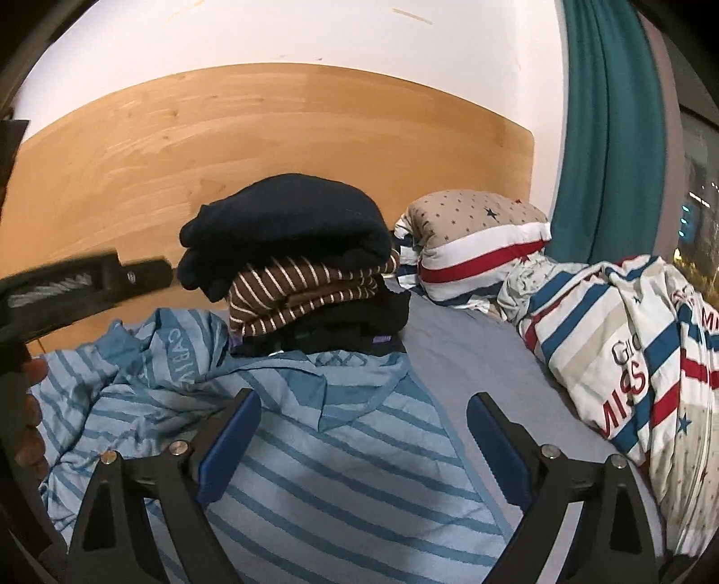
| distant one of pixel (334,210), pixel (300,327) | Pixel (300,327) |
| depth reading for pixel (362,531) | 220 mm |
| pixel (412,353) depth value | 442 mm |
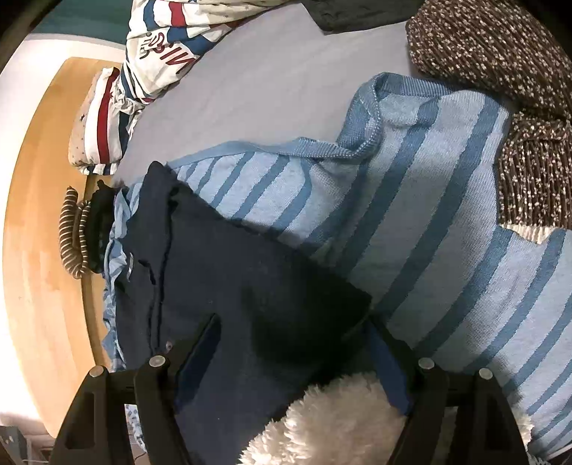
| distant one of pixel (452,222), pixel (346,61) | Pixel (346,61) |
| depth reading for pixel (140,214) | 351 mm |
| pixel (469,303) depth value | 98 mm |
